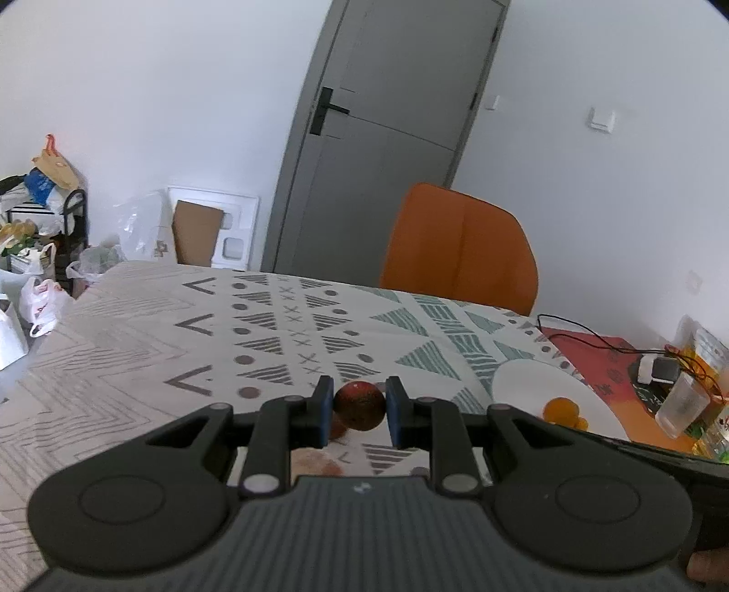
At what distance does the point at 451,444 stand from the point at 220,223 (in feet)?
5.319

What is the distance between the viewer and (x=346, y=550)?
4.3cm

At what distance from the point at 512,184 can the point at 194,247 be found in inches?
58.39

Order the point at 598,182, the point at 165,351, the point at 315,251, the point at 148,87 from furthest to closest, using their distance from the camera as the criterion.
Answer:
the point at 315,251 > the point at 148,87 > the point at 598,182 > the point at 165,351

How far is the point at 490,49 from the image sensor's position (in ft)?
4.409

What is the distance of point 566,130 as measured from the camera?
0.995 meters

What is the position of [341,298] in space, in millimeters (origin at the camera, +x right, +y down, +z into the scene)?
(-28, -9, 462)

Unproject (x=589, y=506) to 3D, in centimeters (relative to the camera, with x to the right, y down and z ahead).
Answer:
(4.3, 3.8, 4.5)

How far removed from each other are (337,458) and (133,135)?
1667 millimetres

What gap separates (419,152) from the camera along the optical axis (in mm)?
1595

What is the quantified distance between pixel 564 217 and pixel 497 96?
801 mm

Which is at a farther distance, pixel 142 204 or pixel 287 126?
pixel 287 126

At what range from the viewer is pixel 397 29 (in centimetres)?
122.0

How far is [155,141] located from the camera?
4.015 ft

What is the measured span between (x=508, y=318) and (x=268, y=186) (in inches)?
51.48

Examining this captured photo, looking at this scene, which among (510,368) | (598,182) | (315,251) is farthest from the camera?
(315,251)

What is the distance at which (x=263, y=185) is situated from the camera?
1493mm

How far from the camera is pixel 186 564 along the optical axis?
0.035 m

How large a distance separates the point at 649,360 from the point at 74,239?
2181mm

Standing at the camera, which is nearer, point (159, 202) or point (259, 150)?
point (159, 202)

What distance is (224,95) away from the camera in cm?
122.1

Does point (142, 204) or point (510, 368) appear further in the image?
point (142, 204)

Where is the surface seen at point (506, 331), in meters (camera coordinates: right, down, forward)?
(0.240, 0.044, 0.525)
